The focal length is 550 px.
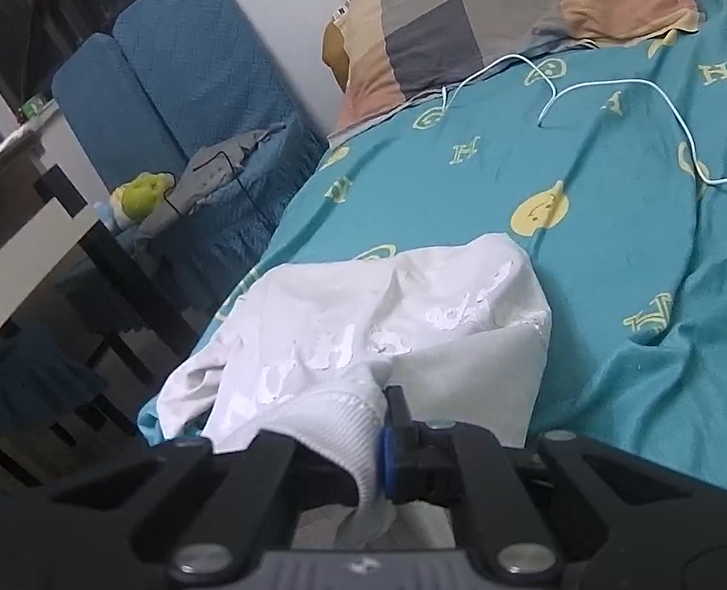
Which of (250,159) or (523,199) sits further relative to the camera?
(250,159)

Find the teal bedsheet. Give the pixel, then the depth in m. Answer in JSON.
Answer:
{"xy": [618, 225], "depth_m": 0.445}

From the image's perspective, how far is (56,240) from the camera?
32.86 inches

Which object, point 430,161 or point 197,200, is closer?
point 430,161

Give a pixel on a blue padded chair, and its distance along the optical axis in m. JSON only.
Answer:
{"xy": [194, 69], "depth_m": 1.372}

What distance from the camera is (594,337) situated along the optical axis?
14.55 inches

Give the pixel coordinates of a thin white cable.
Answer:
(682, 122)

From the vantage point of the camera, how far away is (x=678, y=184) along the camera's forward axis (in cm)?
44.2

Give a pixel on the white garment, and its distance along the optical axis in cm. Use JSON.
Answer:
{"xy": [395, 321], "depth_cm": 42.1}

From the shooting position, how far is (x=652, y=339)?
0.34 meters

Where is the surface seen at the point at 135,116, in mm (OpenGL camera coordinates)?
(-661, 509, -1442)

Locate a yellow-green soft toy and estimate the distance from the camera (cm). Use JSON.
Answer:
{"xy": [142, 195], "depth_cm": 130.1}

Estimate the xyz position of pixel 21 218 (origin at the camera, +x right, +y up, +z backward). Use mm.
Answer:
(-635, 135, -878)

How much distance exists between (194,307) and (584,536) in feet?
4.42

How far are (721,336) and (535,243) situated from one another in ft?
0.65

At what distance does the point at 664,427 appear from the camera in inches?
11.40

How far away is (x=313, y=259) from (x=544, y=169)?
303mm

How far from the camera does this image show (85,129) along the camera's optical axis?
1518 millimetres

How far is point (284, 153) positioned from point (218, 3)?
49.6cm

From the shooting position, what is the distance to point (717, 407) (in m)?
0.28

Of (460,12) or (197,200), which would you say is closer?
(460,12)

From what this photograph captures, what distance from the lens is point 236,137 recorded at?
1.41 metres
